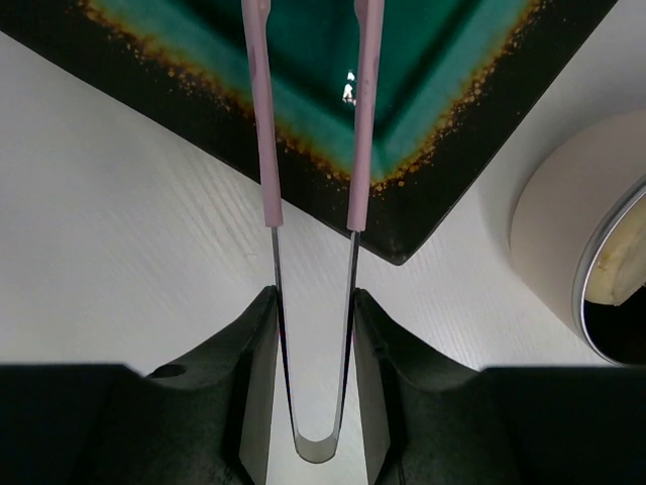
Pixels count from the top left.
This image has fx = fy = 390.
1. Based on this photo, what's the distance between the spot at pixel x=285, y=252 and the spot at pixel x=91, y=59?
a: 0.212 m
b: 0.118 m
b
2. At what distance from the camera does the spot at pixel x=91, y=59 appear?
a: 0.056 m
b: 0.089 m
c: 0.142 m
c
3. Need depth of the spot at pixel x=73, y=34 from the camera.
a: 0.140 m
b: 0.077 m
a
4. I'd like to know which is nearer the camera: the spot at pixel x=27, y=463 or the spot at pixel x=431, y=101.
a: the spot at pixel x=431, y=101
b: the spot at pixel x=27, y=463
b
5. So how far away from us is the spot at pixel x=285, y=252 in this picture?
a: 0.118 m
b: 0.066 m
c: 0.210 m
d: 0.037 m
c
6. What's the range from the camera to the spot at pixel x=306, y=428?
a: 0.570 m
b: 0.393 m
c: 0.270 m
c
